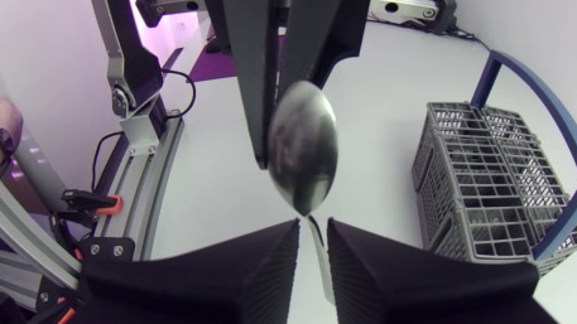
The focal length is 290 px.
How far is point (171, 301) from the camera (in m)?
0.038
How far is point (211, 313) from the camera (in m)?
0.039
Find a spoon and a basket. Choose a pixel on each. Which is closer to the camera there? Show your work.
Spoon: at (301, 140), depth ~ 7.6 cm
Basket: at (495, 203), depth ~ 23.1 cm
Depths: 7.6 < 23.1
Closer: spoon
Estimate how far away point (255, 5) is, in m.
0.093
